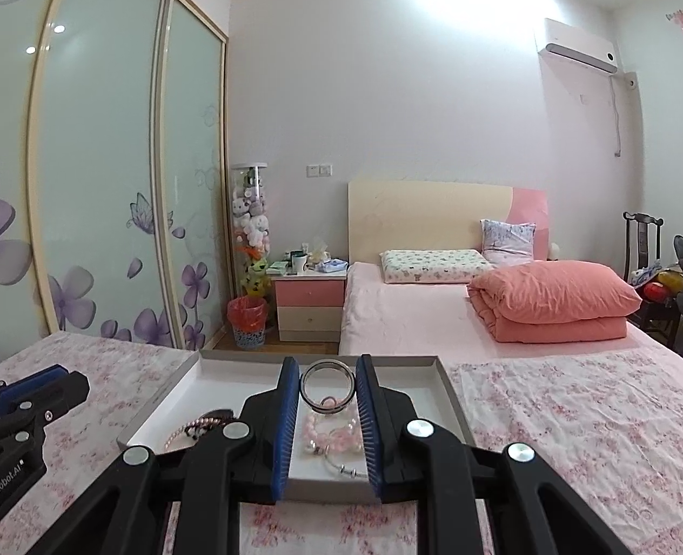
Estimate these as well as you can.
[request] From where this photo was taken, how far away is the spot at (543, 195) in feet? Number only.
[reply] 6.8
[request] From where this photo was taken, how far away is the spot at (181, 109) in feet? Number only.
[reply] 5.1
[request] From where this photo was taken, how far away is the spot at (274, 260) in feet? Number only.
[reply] 7.8
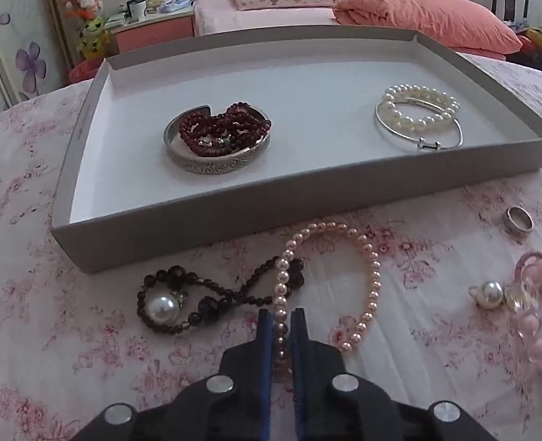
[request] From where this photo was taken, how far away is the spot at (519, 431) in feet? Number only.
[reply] 0.3
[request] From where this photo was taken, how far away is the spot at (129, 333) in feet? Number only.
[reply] 0.4
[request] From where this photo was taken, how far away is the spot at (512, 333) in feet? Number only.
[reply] 0.4
